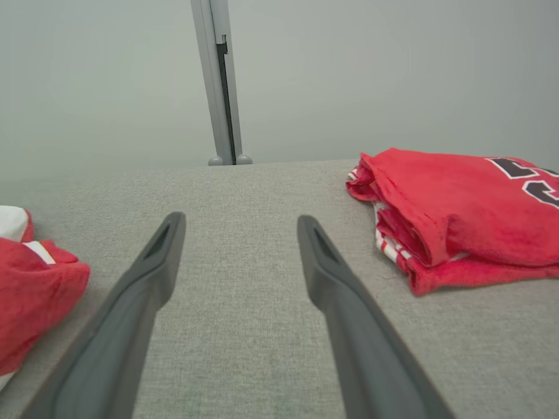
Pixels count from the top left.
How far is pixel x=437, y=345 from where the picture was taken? 18.3 centimeters
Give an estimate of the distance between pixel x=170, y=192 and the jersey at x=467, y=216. 28.8 centimeters
